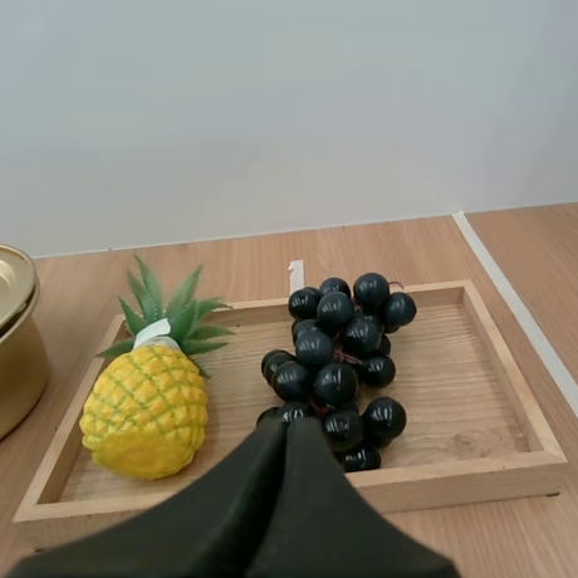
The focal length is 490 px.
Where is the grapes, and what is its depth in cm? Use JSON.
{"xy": [342, 366], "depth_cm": 24.1}
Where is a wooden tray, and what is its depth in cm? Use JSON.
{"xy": [469, 485], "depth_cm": 23.1}
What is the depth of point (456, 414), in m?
0.277
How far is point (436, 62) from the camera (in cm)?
40.9
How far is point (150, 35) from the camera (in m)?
0.376
